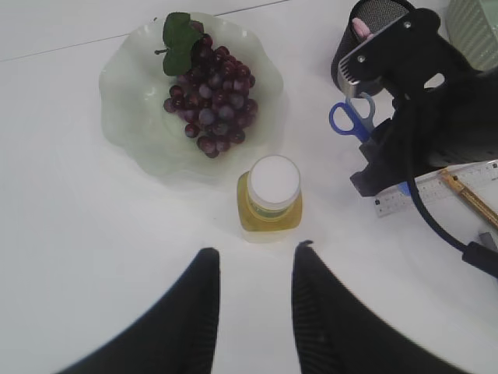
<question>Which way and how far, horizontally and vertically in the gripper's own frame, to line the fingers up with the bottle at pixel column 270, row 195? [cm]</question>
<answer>right by 1.2 cm, down by 4.2 cm</answer>
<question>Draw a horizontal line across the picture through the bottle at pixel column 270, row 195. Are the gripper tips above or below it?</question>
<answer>below</answer>
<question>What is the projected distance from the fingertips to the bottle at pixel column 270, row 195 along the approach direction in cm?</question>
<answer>15.3 cm</answer>
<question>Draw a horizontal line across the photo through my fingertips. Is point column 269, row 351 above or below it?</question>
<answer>below</answer>
